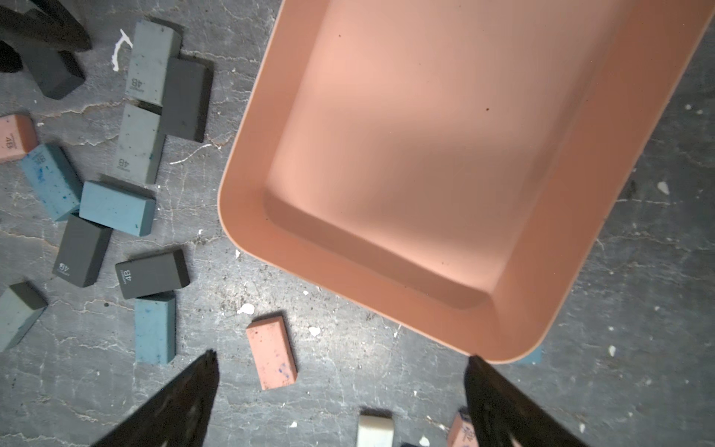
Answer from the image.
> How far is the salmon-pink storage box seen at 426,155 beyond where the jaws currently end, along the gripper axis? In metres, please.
0.103 m forward.
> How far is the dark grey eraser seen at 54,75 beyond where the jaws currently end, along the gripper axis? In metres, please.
0.120 m forward.
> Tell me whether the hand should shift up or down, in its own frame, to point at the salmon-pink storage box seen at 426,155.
It's up in the gripper's frame.
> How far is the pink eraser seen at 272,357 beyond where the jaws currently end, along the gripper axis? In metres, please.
0.055 m forward.
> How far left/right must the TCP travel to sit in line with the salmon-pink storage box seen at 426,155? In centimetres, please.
Around 5.1 cm to the right.
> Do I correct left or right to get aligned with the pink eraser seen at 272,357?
The pink eraser seen at 272,357? left.
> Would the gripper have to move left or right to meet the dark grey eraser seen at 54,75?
I'm going with left.
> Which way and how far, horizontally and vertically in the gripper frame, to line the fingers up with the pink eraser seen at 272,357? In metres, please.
You'd move 0.052 m to the left and 0.068 m down.
